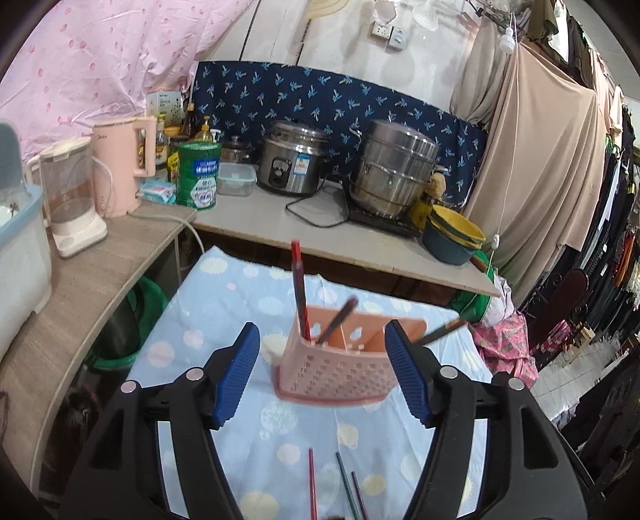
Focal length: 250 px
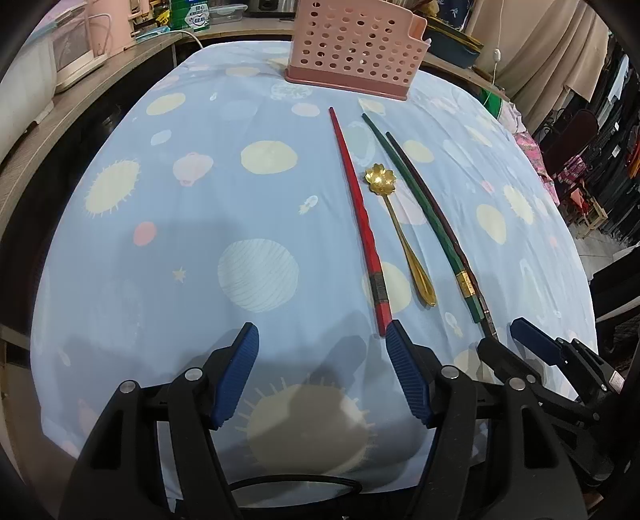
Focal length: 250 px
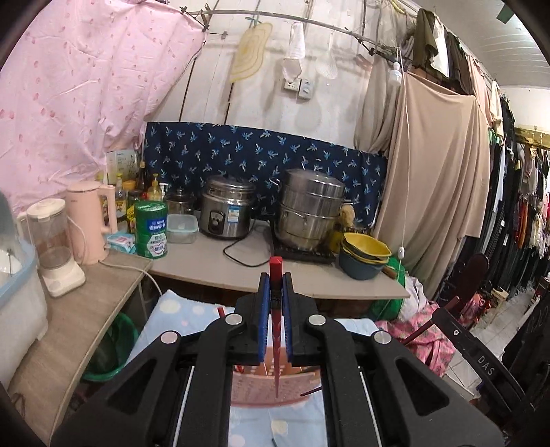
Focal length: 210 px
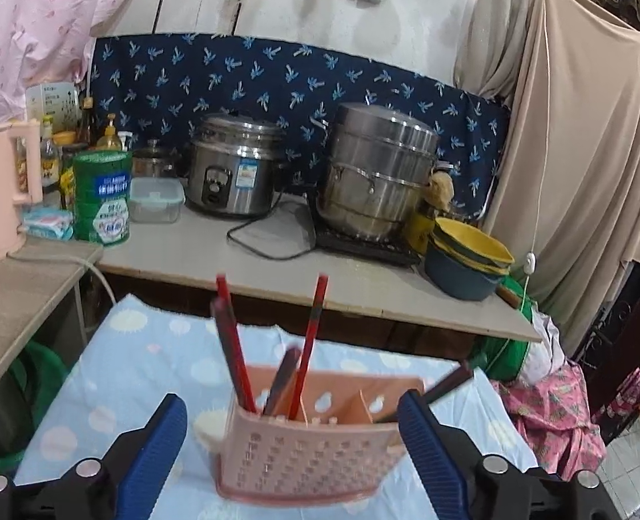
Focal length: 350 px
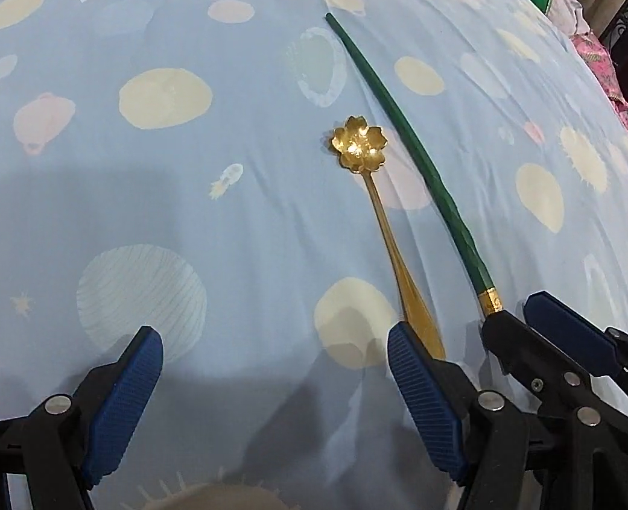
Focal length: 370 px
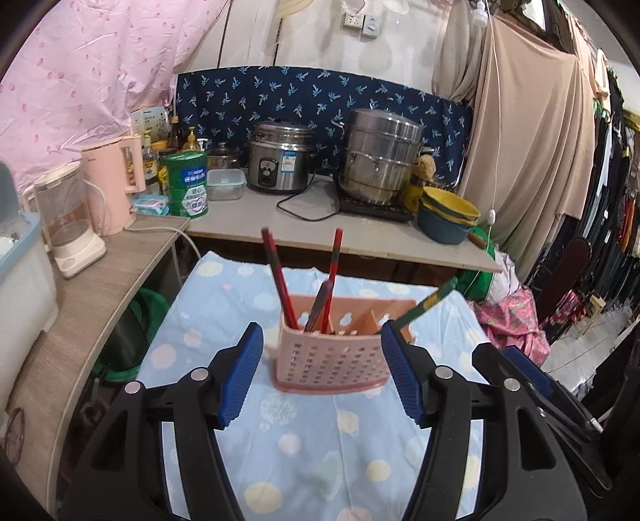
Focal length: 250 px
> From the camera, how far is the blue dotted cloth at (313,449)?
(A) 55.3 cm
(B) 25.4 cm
(B) 25.4 cm
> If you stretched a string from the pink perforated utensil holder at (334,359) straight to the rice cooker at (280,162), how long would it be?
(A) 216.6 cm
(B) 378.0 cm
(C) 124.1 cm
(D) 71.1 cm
(D) 71.1 cm
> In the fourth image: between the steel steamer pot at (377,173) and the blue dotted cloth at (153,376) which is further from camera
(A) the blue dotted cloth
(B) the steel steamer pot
(B) the steel steamer pot
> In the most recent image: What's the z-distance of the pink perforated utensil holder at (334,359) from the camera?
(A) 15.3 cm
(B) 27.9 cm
(B) 27.9 cm
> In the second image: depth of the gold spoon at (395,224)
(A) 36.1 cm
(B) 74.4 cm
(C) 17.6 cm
(C) 17.6 cm
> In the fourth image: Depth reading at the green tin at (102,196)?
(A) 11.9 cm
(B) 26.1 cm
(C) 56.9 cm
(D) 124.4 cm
(C) 56.9 cm
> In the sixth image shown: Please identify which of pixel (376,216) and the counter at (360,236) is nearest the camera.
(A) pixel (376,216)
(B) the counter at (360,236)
(B) the counter at (360,236)
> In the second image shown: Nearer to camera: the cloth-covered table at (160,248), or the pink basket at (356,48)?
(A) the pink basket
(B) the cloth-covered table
(B) the cloth-covered table
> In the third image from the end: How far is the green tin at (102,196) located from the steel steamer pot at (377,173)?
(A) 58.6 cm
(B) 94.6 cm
(A) 58.6 cm
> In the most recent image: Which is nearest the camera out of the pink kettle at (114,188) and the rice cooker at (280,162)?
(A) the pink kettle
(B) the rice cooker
(A) the pink kettle
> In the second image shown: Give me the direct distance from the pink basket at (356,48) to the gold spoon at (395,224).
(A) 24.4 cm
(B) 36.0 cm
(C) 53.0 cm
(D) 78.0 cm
(A) 24.4 cm
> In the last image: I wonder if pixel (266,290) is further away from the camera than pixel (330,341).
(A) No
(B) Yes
(B) Yes
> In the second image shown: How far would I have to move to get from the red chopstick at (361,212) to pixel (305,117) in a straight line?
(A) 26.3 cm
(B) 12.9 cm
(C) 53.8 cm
(B) 12.9 cm
